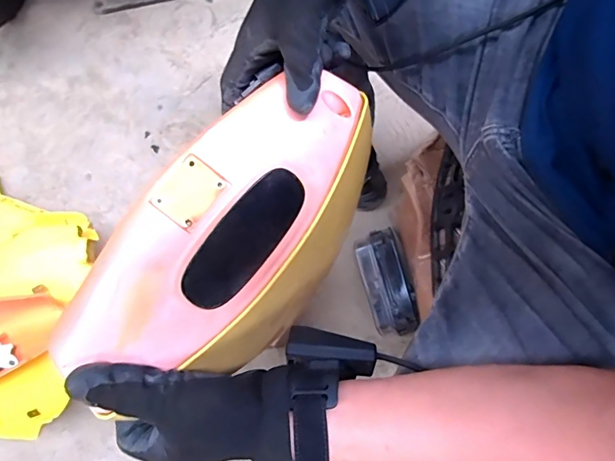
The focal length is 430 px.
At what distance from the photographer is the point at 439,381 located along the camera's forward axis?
0.916ft

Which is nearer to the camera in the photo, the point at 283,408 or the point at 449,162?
the point at 283,408

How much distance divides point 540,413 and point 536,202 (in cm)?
18.2

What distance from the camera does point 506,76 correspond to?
384mm

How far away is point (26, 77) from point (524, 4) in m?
0.953

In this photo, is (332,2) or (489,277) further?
(489,277)

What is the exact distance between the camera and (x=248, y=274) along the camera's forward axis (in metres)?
0.318

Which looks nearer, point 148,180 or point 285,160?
point 285,160

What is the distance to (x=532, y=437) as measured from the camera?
0.780 feet

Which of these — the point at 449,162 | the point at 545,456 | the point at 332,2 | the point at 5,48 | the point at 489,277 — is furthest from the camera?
the point at 5,48

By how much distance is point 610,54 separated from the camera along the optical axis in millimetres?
231

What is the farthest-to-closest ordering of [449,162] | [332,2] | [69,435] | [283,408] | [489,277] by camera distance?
[69,435]
[449,162]
[489,277]
[332,2]
[283,408]

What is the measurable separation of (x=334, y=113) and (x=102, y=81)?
0.751 meters

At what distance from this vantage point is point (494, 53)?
0.401 metres

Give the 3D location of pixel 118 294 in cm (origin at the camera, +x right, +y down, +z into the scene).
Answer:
(-12.8, 4.3, 29.5)

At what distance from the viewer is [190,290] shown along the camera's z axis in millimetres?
304

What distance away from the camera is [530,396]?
0.252m

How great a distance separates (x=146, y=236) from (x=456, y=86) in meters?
0.341

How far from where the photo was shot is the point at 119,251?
11.87 inches

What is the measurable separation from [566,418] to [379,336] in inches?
20.88

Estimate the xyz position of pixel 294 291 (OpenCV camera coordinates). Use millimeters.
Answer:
(-10, 50, 354)

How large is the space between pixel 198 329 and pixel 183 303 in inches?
0.83

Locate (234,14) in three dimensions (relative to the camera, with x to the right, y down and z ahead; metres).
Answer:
(-0.156, -0.466, 0.933)
